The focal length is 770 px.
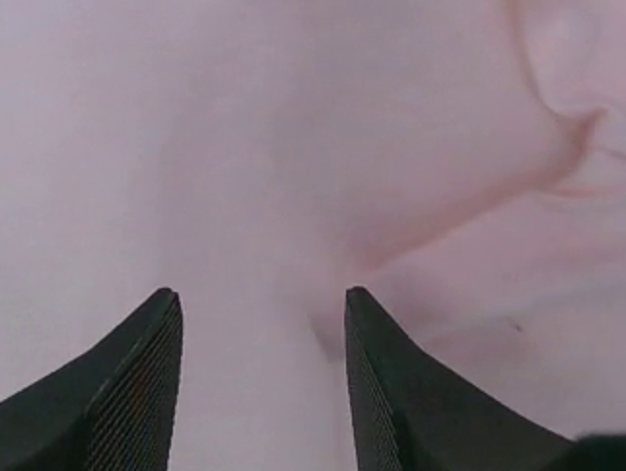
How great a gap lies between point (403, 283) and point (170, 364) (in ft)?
0.27

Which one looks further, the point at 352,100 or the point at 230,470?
the point at 230,470

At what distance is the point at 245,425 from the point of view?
0.725ft

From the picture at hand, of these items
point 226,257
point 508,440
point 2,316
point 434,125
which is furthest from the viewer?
point 2,316

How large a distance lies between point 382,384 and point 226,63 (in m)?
0.12

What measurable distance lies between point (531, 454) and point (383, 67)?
5.06 inches

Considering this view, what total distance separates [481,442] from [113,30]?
0.16m

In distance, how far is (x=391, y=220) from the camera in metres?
0.20

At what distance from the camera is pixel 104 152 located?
8.31 inches

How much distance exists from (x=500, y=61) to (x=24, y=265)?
147mm

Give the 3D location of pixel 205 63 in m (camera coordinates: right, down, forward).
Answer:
(-0.028, -0.045, 0.197)

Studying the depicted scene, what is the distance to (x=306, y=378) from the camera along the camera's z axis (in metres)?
0.21

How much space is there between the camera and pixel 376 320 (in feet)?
0.41

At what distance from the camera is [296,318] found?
0.21 metres

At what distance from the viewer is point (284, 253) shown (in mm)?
205

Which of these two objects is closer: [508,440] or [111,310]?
[508,440]

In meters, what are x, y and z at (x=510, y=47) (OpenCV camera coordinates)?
(0.046, -0.044, 0.178)

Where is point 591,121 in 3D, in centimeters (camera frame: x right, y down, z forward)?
(6.4, -2.6, 17.8)

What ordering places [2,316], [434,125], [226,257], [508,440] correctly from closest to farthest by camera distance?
[508,440], [434,125], [226,257], [2,316]

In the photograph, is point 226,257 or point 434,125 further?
point 226,257

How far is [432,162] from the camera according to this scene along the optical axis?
0.622ft

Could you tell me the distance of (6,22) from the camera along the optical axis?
20.8cm

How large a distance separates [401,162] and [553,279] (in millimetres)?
46
